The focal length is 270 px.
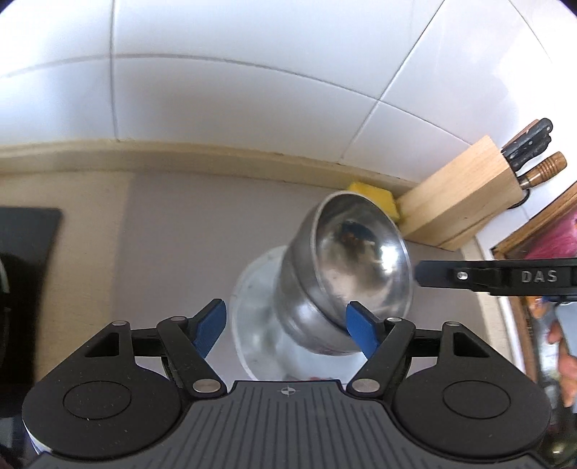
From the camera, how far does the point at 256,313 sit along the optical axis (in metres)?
0.28

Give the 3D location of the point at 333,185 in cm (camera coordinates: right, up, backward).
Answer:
(7.5, 9.3, -42.4)

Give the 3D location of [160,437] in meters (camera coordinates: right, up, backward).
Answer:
(-0.026, -0.041, -0.040)

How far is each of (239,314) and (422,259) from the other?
325 mm

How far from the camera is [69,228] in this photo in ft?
0.85

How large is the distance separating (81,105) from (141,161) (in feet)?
0.40

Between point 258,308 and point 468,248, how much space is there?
449 millimetres

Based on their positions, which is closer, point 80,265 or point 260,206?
point 80,265

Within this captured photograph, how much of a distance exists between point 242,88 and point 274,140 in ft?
0.31

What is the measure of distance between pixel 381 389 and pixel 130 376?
6.6cm

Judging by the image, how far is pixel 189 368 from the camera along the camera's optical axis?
6.4cm

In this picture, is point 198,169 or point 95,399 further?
point 198,169

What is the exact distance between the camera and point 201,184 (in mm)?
353

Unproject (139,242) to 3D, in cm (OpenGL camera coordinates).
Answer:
(-17.7, -0.1, -28.6)

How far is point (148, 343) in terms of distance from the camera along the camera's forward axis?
0.08m

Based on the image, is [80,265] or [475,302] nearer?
[80,265]

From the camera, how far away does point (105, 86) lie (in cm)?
21.8

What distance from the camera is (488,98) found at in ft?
0.92

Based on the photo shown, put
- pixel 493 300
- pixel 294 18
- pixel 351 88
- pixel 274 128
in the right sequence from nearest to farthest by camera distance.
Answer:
pixel 294 18 < pixel 351 88 < pixel 274 128 < pixel 493 300

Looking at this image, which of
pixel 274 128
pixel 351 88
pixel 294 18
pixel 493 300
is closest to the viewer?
pixel 294 18

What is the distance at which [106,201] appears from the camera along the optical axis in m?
0.29

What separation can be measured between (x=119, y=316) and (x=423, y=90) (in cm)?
46.4

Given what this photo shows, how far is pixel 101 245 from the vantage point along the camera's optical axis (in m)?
0.27
